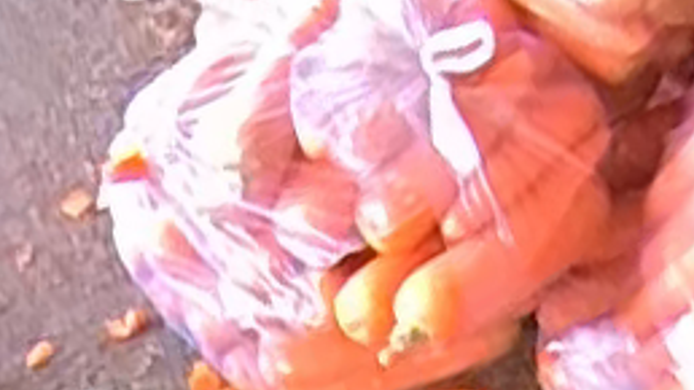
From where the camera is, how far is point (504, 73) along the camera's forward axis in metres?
1.033

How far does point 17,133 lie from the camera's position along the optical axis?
1.482 meters

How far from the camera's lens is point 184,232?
3.595ft

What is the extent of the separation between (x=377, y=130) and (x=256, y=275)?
0.124 m

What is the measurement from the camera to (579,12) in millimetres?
1048

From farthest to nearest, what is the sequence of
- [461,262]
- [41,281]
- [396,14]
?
[41,281] → [396,14] → [461,262]

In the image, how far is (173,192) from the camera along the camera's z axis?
3.482 feet

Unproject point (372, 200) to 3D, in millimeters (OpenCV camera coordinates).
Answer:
(16, 3, 976)

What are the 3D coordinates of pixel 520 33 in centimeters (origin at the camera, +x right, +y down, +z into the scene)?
(12.0, -11.2, 106.1)

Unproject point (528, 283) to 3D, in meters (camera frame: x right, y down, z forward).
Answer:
(0.123, 0.060, 1.036)

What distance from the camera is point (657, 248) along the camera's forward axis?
39.05 inches

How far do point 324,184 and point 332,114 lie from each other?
4.5 cm

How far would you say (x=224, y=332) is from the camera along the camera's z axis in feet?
3.547

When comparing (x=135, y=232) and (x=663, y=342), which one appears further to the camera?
(x=135, y=232)

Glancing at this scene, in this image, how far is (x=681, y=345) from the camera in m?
0.959

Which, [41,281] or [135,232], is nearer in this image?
[135,232]

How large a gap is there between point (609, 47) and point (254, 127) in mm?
263

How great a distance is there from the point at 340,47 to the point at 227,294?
7.36 inches

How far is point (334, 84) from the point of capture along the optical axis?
0.994m

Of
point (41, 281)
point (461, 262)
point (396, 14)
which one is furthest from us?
point (41, 281)

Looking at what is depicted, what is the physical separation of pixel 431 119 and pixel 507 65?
9.2 centimetres

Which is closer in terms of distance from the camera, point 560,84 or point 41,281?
point 560,84

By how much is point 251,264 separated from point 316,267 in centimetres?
4.4
